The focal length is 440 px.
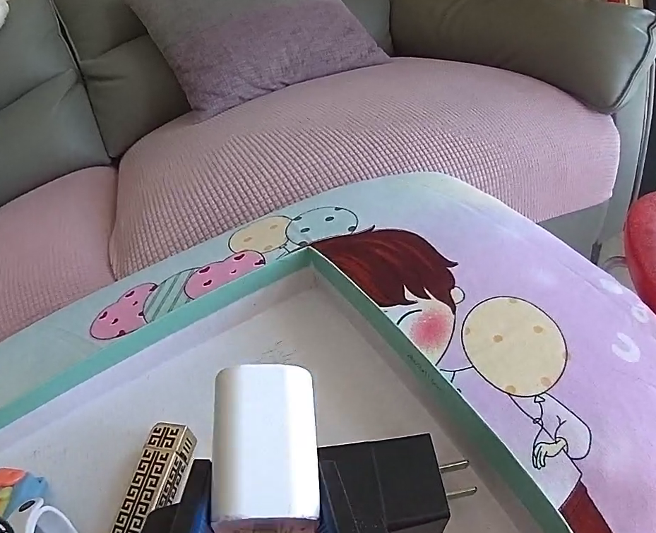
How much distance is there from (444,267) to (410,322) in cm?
5.4

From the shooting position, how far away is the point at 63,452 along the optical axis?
207 millimetres

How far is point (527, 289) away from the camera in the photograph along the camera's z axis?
0.816ft

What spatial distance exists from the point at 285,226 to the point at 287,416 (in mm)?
265

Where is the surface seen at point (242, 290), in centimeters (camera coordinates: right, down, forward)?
(-5.2, 1.4, 26.1)

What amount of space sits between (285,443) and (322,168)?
1.336 ft

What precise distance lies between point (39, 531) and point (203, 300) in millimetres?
161

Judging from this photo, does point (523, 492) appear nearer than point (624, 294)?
Yes

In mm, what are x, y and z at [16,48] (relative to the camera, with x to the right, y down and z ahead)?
(-657, -552, 716)

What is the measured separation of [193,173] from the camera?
507 mm

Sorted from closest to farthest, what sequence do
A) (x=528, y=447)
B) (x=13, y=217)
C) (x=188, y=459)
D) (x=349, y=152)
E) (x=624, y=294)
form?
(x=528, y=447)
(x=188, y=459)
(x=624, y=294)
(x=349, y=152)
(x=13, y=217)

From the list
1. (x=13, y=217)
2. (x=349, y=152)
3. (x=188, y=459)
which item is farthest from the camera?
(x=13, y=217)

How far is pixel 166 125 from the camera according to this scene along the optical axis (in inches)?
31.28

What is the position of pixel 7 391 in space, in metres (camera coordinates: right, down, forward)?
(-0.248, 0.087, 0.261)

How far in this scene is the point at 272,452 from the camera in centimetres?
9.5

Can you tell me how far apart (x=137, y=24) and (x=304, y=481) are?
1005 millimetres

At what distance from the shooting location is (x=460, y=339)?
0.226 metres

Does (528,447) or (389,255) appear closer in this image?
(528,447)

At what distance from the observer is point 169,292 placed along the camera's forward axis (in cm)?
31.6

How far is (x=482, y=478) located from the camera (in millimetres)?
164

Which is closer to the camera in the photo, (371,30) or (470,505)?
(470,505)

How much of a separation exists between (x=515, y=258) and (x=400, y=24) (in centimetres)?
89.5

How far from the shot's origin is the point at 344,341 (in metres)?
0.244
